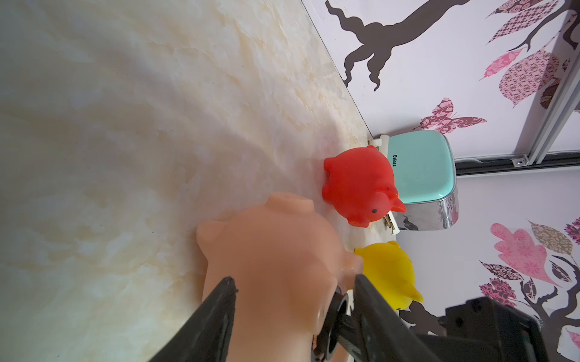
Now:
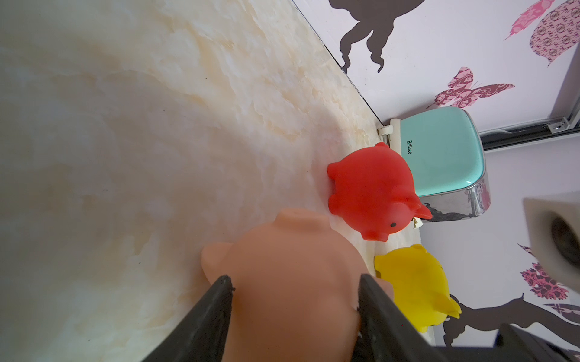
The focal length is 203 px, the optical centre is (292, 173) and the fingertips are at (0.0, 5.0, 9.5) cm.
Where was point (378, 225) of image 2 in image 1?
[362, 211]
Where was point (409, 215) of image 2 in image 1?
[388, 205]
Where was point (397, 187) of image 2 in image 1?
[380, 180]
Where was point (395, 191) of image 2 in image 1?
[378, 183]
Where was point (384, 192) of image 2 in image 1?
[369, 183]
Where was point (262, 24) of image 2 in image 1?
[286, 32]
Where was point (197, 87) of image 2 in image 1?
[236, 71]
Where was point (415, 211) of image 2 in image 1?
[393, 202]
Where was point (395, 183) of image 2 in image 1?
[379, 176]
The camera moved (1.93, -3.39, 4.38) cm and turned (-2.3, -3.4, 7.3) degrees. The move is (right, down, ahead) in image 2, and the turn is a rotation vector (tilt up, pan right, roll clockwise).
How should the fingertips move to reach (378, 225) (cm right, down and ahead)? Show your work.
Match in image 1: (362, 211)
Lens distortion: small
Without the rotation = (362, 211) rotated by (2.3, 3.4, -7.3) degrees = (379, 193)
Disparity in y = 193 − 225 = -32 px
Pixels from centre = 193 − 173 = 20 px
Depth = (focal length × move down − pixels from centre × move ahead) ÷ disparity = (203 × (-3.39) − 20 × 4.38) ÷ (-32) = (-688.17 − 87.6) ÷ (-32) = -775.77 ÷ (-32) = 24.2 cm
Right of the camera ≈ 10.3 cm
Down from the camera ≈ 5.8 cm
Offset = (right, down, depth) − fingertips = (10.3, 5.8, 24.2) − (0.0, 5.0, 9.5) = (10.3, 0.8, 14.7) cm
Would closing now pinch that exact spot? no
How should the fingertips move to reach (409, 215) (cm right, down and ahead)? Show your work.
Match in image 1: (388, 205)
Lens distortion: small
Without the rotation = (388, 205) rotated by (2.3, 3.4, -7.3) degrees = (406, 184)
Disparity in y = 184 − 215 = -31 px
Pixels from centre = 184 − 173 = 11 px
Depth = (focal length × move down − pixels from centre × move ahead) ÷ disparity = (203 × (-3.39) − 11 × 4.38) ÷ (-31) = (-688.17 − 48.18) ÷ (-31) = -736.35 ÷ (-31) = 23.8 cm
Right of the camera ≈ 13.7 cm
Down from the camera ≈ 4.6 cm
Offset = (right, down, depth) − fingertips = (13.7, 4.6, 23.8) − (0.0, 5.0, 9.5) = (13.7, -0.4, 14.3) cm
Would closing now pinch that exact spot? no
